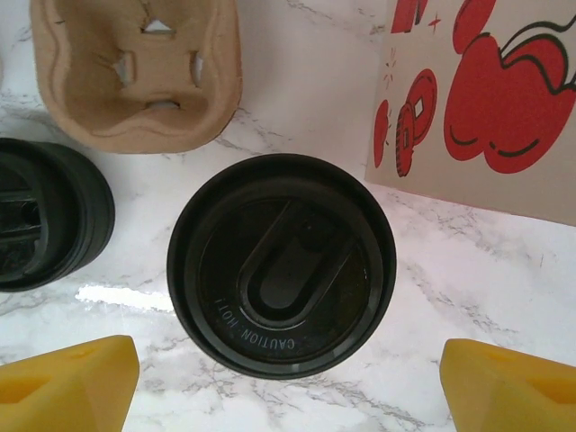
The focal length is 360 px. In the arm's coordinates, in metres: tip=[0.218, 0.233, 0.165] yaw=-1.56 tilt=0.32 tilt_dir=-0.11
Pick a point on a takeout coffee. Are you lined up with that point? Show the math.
Takeout coffee: at (281, 265)
Where the gripper would land: (287, 311)
Offset right in the picture ≈ -0.002 m
Offset up in the picture ≈ 0.017 m
Picture right, in the arm's axes = (cos(yaw), sin(yaw)) = (cos(-1.56), sin(-1.56)) = (0.011, -1.000)
Picture up, in the arm's axes = (-sin(yaw), cos(yaw)) = (1.000, 0.011)
Move = offset right · picture right + offset up · picture up = -0.002 · (0.011, -1.000) + 0.017 · (1.000, 0.011) = (0.017, 0.002) m
Target = tip + move = (0.218, 0.233) + (0.017, 0.002) = (0.235, 0.235) m
Distance to move = √(0.017² + 0.002²) = 0.017 m
Lined up (within 0.02 m)? 0.017 < 0.02, so yes
